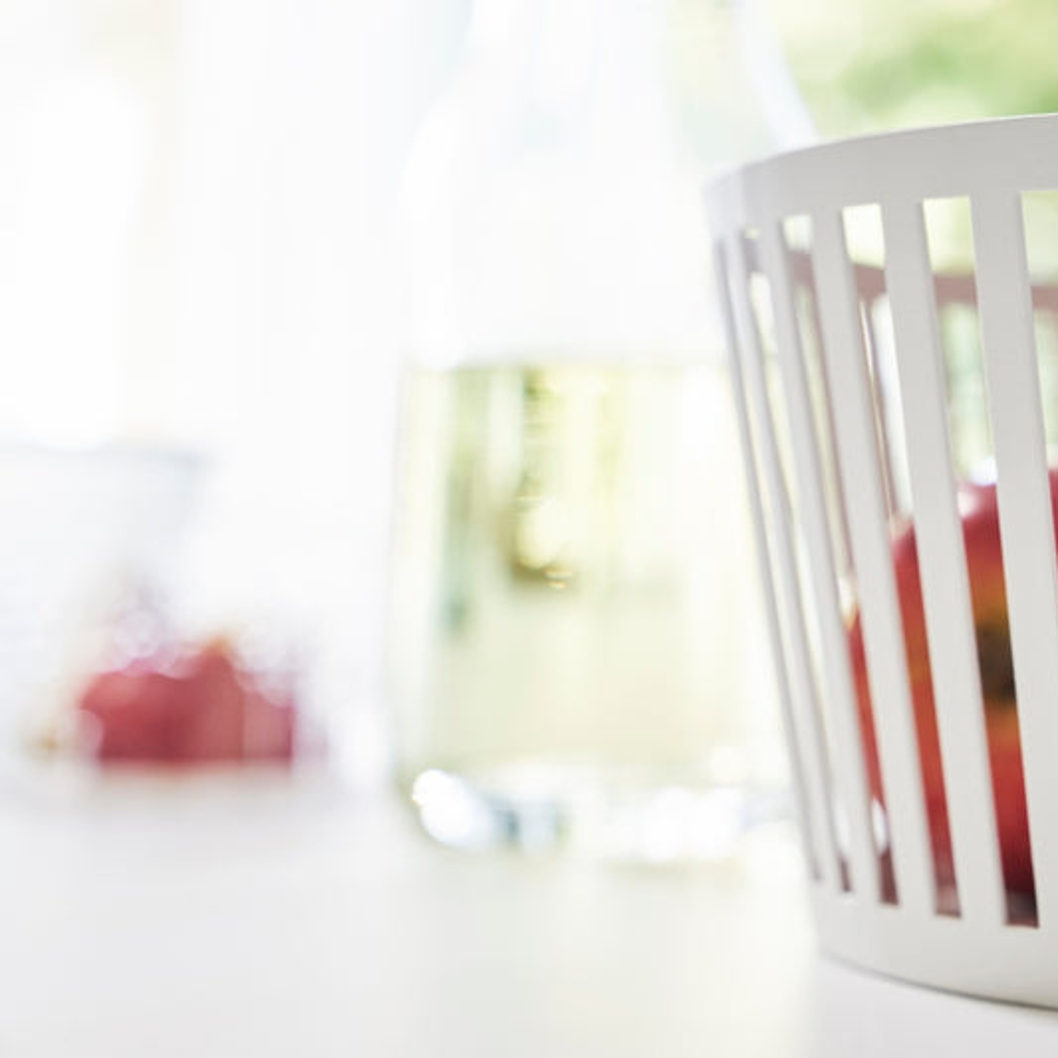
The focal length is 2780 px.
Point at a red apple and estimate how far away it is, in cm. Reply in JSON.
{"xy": [1001, 675], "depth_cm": 46.5}
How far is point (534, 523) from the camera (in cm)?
58.5
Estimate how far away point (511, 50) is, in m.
0.60
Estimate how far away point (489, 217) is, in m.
0.59
